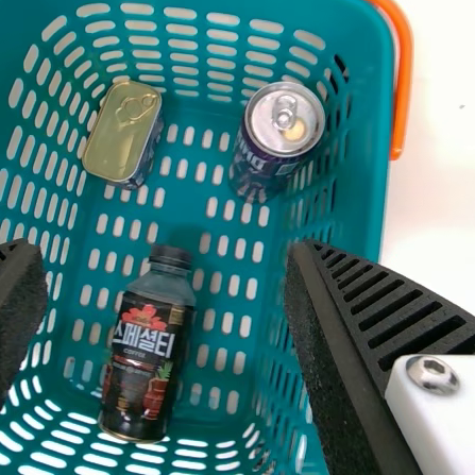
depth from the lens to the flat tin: 39.3 cm.
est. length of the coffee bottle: 16.2 cm.
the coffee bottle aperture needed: 6.2 cm.
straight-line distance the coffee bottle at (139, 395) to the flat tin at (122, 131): 23.4 cm.
